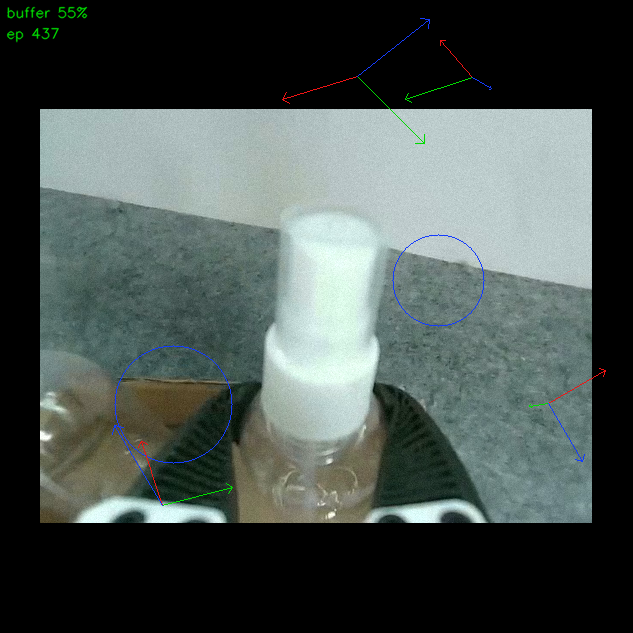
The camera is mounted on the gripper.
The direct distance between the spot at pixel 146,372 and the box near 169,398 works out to 5.5 centimetres.
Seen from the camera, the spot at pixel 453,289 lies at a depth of 23.9 centimetres.
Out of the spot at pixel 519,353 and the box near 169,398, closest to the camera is the box near 169,398.
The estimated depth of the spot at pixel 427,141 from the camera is 18.9 centimetres.
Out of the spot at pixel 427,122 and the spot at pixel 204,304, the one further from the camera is the spot at pixel 204,304.
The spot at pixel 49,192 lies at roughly 28.4 centimetres from the camera.
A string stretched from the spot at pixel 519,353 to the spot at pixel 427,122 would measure 13.0 centimetres.
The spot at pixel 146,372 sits 20.8 centimetres from the camera.
